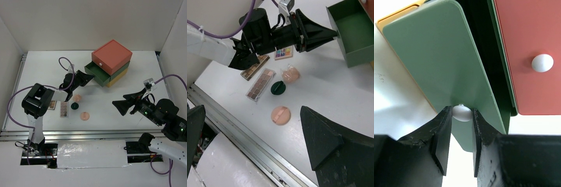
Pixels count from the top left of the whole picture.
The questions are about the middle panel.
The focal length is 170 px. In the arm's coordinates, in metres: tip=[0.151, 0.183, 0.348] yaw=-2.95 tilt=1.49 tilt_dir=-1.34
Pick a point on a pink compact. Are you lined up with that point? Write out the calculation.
Pink compact: at (281, 115)
Spot straight below the gripper: (323, 168)
Offset right in the picture ≈ -0.091 m
Offset up in the picture ≈ 0.152 m
Picture right, in the arm's axes = (cos(yaw), sin(yaw)) = (cos(-2.95), sin(-2.95)) = (-0.982, -0.190)
Picture up, in the arm's axes = (-sin(yaw), cos(yaw)) = (0.190, -0.982)
Move = offset right * picture right + offset up * picture up = -0.091 * (-0.982, -0.190) + 0.152 * (0.190, -0.982) = (0.118, -0.132) m
New position = tip + move = (0.151, 0.183) + (0.118, -0.132) = (0.269, 0.051) m
Length of the move = sqrt(0.118^2 + (-0.132)^2) = 0.177 m
Lined up (within 0.02 m)? 0.177 >= 0.02, so no
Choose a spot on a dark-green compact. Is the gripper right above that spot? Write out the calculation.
Dark-green compact: at (278, 87)
Spot straight below the gripper: (323, 168)
Offset right in the picture ≈ -0.091 m
Offset up in the picture ≈ 0.252 m
Picture right, in the arm's axes = (cos(yaw), sin(yaw)) = (cos(-2.95), sin(-2.95)) = (-0.982, -0.190)
Picture up, in the arm's axes = (-sin(yaw), cos(yaw)) = (0.190, -0.982)
Move = offset right * picture right + offset up * picture up = -0.091 * (-0.982, -0.190) + 0.252 * (0.190, -0.982) = (0.137, -0.230) m
New position = tip + move = (0.151, 0.183) + (0.137, -0.230) = (0.288, -0.047) m
Length of the move = sqrt(0.137^2 + (-0.230)^2) = 0.268 m
Lined up (within 0.02 m)? 0.268 >= 0.02, so no
